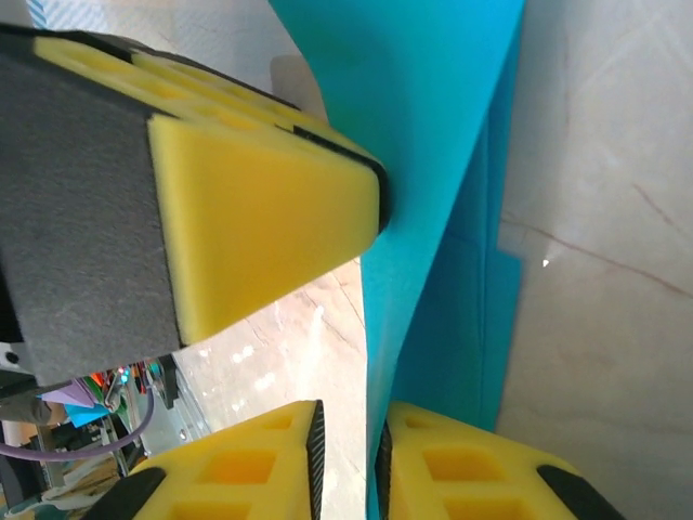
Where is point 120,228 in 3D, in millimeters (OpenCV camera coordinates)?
(-32, -5, 61)

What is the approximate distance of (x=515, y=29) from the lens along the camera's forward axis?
0.061 meters

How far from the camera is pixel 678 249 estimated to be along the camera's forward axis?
0.175 ft

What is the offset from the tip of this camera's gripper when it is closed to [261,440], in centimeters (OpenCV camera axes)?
(-1.5, -0.5, -2.1)

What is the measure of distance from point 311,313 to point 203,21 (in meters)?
0.107

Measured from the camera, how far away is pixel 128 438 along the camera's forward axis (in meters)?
0.401

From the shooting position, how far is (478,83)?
0.067 m

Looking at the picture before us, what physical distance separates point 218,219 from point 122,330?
2.6 centimetres

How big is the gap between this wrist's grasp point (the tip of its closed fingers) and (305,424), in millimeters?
18

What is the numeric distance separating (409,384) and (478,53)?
6.7cm

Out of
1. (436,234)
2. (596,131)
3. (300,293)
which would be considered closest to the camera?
(596,131)

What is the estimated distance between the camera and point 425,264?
0.083m

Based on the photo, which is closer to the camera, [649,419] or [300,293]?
[649,419]

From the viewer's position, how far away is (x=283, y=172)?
65 millimetres

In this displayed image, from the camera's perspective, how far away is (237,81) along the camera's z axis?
109 mm

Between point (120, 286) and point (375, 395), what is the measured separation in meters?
0.054

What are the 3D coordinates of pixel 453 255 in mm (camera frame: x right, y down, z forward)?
(21, -1, 80)

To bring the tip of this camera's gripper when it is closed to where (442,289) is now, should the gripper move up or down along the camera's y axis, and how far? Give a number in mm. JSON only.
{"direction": "up", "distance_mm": 30}

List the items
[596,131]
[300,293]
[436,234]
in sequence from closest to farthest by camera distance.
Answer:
[596,131] < [436,234] < [300,293]

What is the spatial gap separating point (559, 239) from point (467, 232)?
16 mm

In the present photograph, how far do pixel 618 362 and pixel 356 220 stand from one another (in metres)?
0.047

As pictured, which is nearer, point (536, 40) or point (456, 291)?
point (536, 40)

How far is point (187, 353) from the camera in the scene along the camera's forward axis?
0.997ft

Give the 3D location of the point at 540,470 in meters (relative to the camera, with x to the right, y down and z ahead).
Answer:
(0.029, 0.030, 0.061)

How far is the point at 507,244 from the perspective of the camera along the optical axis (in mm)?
73

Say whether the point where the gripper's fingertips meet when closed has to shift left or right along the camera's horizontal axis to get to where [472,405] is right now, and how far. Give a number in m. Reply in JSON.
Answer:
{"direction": "right", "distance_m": 0.025}

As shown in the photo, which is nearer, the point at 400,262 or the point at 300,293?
the point at 400,262
